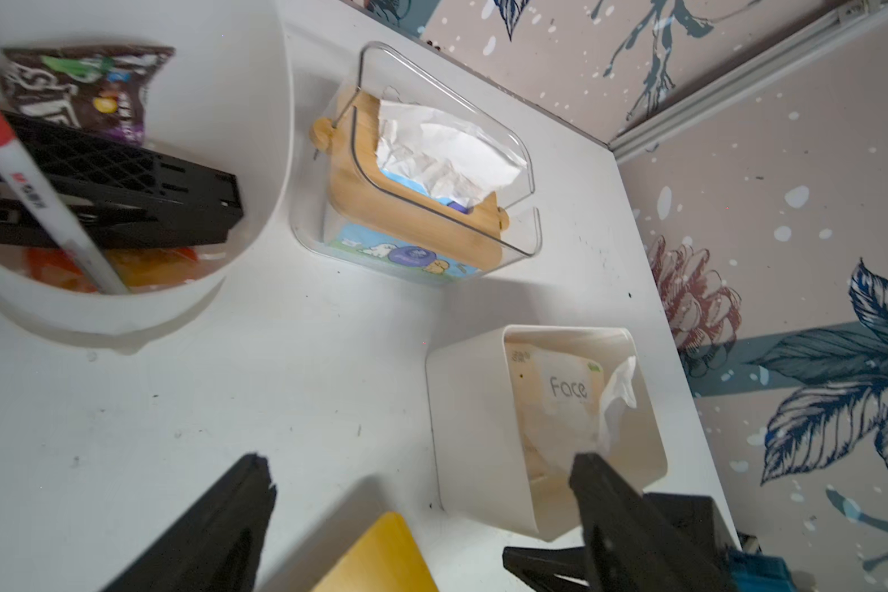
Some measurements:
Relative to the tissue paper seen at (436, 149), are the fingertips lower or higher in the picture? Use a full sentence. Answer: The fingertips are lower in the picture.
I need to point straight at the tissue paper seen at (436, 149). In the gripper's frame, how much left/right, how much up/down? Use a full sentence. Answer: The in-plane displacement from the gripper axis to the tissue paper seen at (436, 149) amounts to 0.4in to the right and 1.0in up.
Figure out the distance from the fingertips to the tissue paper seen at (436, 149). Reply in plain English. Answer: Straight-line range from the fingertips to the tissue paper seen at (436, 149): 8.9in.
